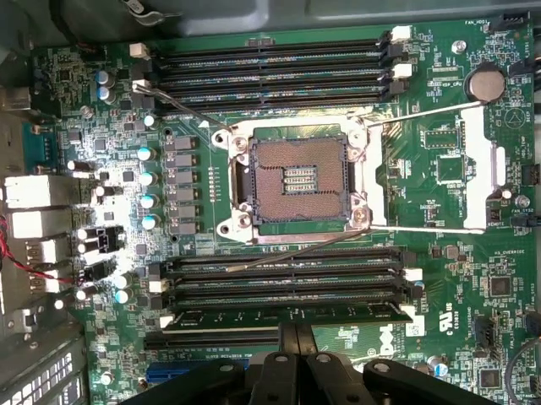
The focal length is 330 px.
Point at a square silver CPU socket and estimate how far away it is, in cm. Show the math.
Pixel: (296, 180)
Endpoints: (229, 183), (375, 174)
Size in the image = √((375 - 229)² + (183 - 174)²) = 146 px
True size ≈ 8.6 cm
Distance from the camera = focal length × true size / size in the image = 330 × 8.6 / 146 = 19.4 cm
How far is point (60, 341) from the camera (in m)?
0.196
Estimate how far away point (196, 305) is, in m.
0.209
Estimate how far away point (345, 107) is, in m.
0.201
